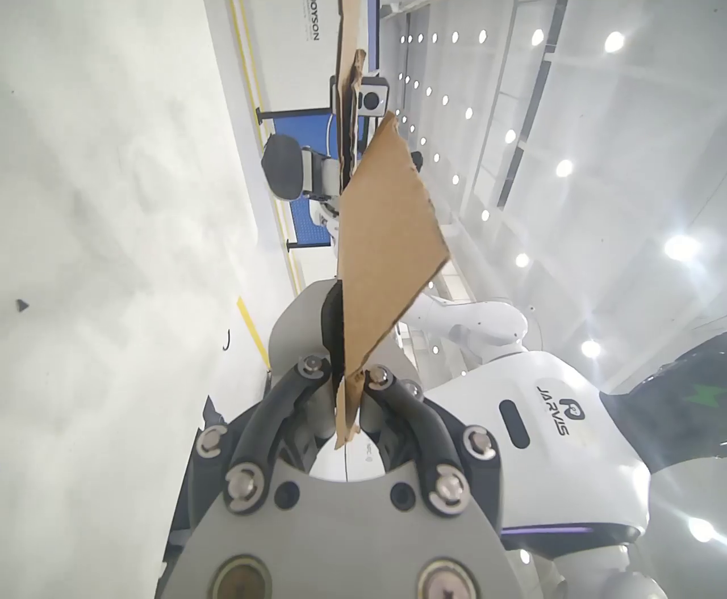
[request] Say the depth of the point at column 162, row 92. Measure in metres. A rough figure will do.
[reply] I'd say 0.30 metres.
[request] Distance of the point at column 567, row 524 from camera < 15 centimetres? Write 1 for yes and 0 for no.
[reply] 0
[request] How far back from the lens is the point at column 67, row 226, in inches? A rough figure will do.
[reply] The point at column 67, row 226 sits about 8 inches away.
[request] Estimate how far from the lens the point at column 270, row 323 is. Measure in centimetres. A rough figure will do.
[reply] The point at column 270, row 323 sits about 271 centimetres away.
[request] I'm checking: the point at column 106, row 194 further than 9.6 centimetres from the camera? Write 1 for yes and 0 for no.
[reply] 1
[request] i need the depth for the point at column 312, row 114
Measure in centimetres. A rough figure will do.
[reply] About 257 centimetres.
